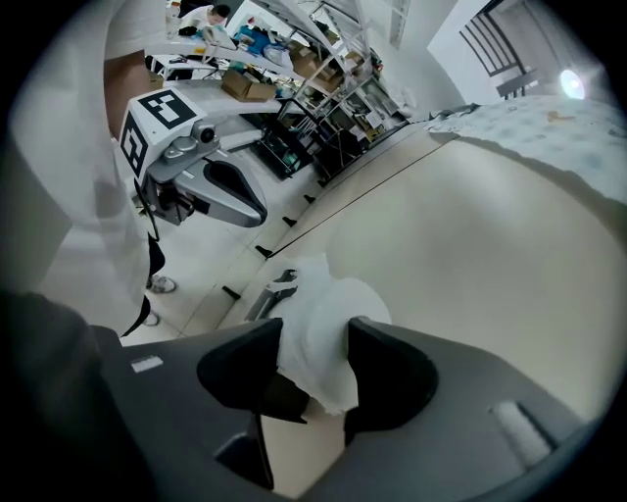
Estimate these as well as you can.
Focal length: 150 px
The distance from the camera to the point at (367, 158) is 1429 mm.
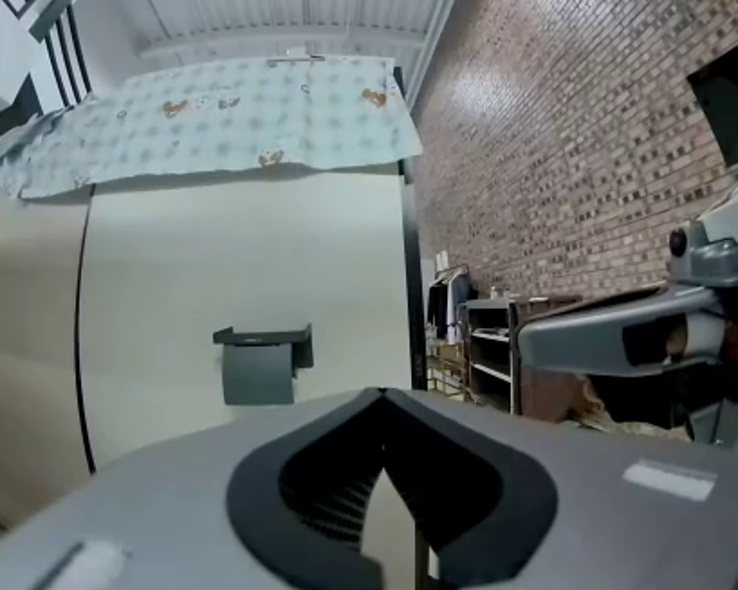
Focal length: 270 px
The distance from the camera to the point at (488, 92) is 2441 mm.
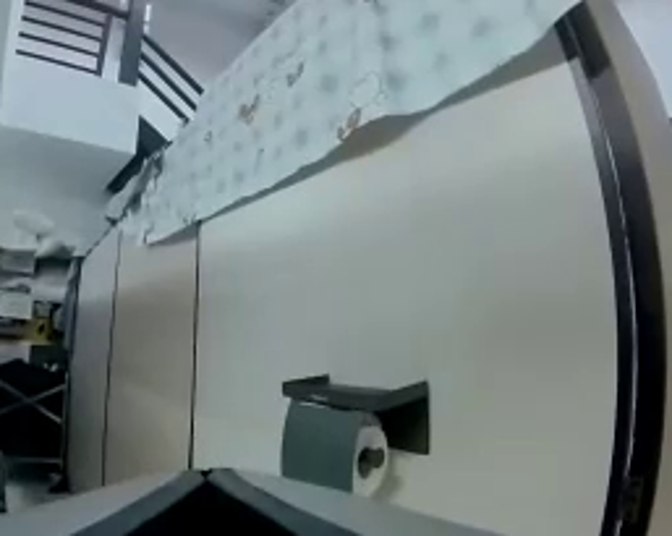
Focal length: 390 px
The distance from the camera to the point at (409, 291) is 547 mm.
